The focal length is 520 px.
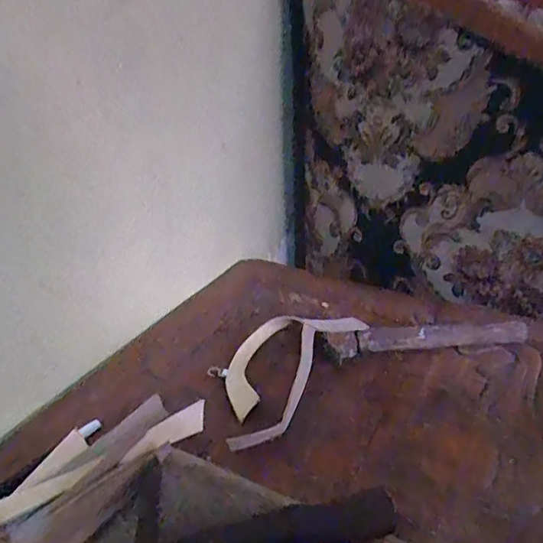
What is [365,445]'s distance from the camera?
0.44m

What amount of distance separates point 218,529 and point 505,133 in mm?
484

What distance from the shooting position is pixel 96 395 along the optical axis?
0.51m

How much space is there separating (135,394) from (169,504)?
0.534ft

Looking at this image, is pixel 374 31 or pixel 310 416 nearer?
pixel 310 416

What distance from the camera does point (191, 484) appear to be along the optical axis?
379 millimetres

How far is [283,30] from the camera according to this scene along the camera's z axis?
28.02 inches

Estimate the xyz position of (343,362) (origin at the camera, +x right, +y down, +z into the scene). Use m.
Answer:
(0.072, 0.091, 0.525)

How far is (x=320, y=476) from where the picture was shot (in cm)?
40.6

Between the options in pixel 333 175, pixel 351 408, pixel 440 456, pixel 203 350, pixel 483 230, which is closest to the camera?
pixel 440 456

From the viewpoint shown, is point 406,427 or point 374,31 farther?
point 374,31

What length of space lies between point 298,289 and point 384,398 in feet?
0.69

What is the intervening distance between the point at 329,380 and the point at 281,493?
5.71 inches

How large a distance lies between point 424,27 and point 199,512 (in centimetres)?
51.6

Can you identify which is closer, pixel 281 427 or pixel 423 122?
pixel 281 427

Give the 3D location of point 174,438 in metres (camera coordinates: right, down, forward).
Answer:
(-0.077, 0.134, 0.420)

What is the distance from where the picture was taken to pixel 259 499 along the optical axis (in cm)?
37.1

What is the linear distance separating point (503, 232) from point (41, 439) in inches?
20.86

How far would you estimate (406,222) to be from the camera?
0.68 metres

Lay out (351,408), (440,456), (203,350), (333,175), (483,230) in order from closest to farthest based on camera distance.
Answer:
(440,456) < (351,408) < (203,350) < (483,230) < (333,175)

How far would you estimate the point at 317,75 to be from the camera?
69.1 centimetres

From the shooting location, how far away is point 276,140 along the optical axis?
2.628ft

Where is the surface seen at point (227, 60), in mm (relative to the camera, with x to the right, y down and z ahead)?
(-68, -328, 815)
